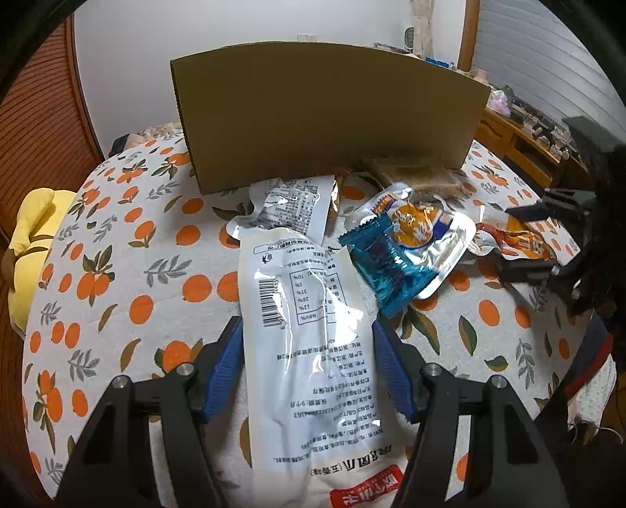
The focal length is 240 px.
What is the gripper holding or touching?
The gripper's jaws are around a large white printed pouch.

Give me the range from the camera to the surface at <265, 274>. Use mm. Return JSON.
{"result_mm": 121}

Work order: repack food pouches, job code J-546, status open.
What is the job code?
The job code is J-546.

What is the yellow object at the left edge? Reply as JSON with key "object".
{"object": "plush toy"}

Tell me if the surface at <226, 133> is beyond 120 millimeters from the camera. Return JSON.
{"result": true}

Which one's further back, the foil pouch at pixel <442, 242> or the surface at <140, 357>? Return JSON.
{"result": "foil pouch at pixel <442, 242>"}

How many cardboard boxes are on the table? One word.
One

